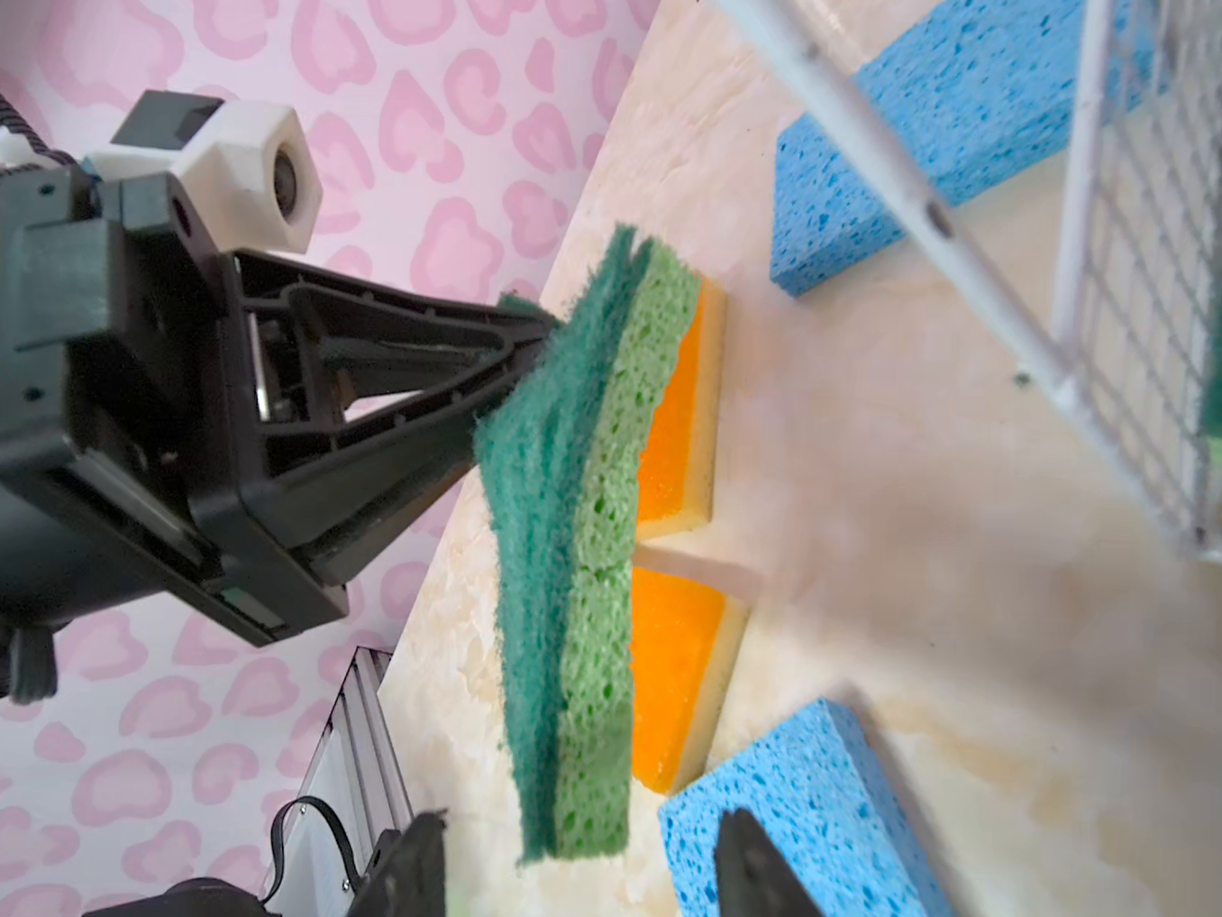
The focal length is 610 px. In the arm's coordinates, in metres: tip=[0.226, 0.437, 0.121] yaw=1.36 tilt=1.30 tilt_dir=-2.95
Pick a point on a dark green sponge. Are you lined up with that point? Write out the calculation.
Dark green sponge: pixel (559, 556)
Where the gripper would land, going straight down: (910, 882)
Offset right in the image ~ 0.009 m, ignoring height (the point only appears left of the landing spot because of the viewpoint)
Offset up in the image ~ 0.041 m
Image right, in the arm's axes = (cos(yaw), sin(yaw)) = (cos(1.36), sin(1.36)) = (0.209, 0.978)
Image up, in the arm's axes = (-sin(yaw), cos(yaw)) = (-0.978, 0.209)
Move = offset right * image right + offset up * image up = 0.009 * (0.209, 0.978) + 0.041 * (-0.978, 0.209) = (-0.038, 0.017) m
Target = tip + move = (0.226, 0.437) + (-0.038, 0.017) = (0.188, 0.454) m
Distance to move = sqrt((-0.038)**2 + 0.017**2) = 0.042 m
Lined up (within 0.02 m)? 0.042 >= 0.02, so no
